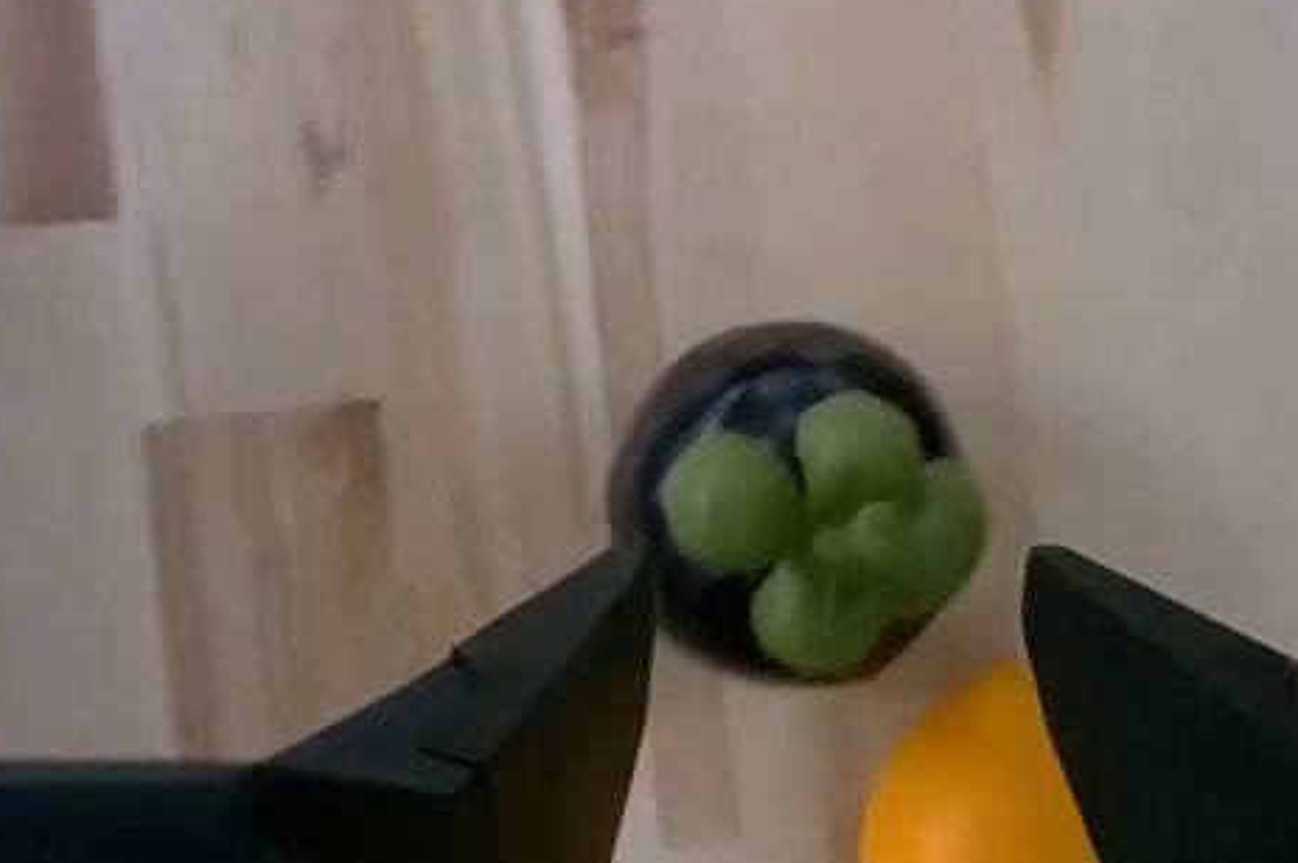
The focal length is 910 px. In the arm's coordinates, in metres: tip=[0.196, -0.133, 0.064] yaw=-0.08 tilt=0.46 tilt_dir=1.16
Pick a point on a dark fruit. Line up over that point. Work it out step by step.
Dark fruit: at (794, 494)
Going straight down, the gripper lands at: (831, 579)
Gap right in the picture: about -0.005 m
Gap up in the picture: about 0.012 m
Picture right, in the arm's axes = (cos(yaw), sin(yaw)) = (cos(-0.08), sin(-0.08)) = (0.997, -0.080)
Picture up, in the arm's axes = (-sin(yaw), cos(yaw)) = (0.080, 0.997)
Move = gap right * picture right + gap up * picture up = -0.005 * (0.997, -0.080) + 0.012 * (0.080, 0.997) = (-0.004, 0.012) m
Goal = tip + move = (0.196, -0.133) + (-0.004, 0.012) = (0.192, -0.121) m
Distance to move = sqrt((-0.004)^2 + 0.012^2) = 0.013 m
Lined up before the move (within 0.02 m)? 0.013 < 0.02, so yes
